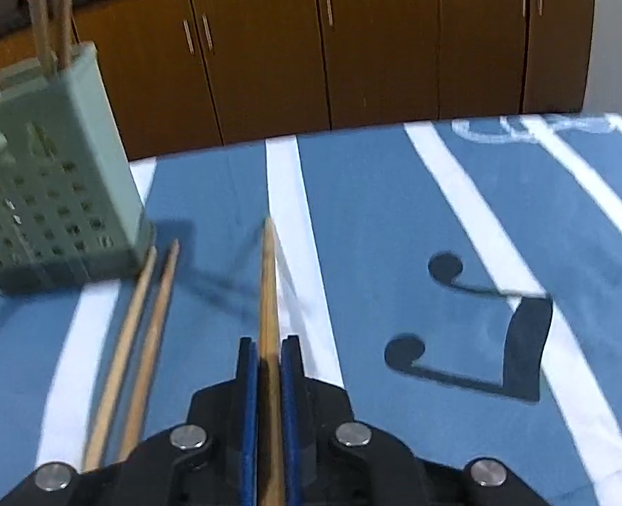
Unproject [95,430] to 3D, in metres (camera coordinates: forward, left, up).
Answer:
(0.185, 0.105, -0.090)

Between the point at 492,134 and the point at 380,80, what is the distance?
3.691ft

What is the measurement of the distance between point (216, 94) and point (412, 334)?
4.214ft

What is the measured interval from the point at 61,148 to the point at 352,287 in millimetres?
183

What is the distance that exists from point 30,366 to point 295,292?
0.559ft

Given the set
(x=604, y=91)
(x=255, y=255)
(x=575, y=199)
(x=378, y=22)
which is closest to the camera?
(x=255, y=255)

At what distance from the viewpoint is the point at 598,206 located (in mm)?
295

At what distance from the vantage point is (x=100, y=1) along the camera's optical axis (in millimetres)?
1037

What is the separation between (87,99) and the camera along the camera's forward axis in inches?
8.00

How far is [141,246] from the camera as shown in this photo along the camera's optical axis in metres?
0.274

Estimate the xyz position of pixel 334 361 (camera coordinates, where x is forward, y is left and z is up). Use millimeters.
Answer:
(217, -13, -55)

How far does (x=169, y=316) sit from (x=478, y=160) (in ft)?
0.903

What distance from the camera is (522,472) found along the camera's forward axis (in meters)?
0.160

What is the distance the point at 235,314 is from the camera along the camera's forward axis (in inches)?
9.61

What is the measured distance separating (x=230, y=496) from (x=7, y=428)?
20.8 centimetres

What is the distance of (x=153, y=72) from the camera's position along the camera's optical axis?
1.228 metres

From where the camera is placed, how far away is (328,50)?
51.23 inches

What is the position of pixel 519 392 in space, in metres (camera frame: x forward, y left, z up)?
(0.191, -0.104, -0.068)

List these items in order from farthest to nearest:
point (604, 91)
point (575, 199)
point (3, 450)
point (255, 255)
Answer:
point (604, 91), point (575, 199), point (255, 255), point (3, 450)

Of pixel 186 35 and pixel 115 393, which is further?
pixel 186 35

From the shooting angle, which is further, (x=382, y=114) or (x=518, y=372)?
(x=382, y=114)

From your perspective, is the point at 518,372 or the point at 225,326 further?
the point at 225,326

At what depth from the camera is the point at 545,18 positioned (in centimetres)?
130.8
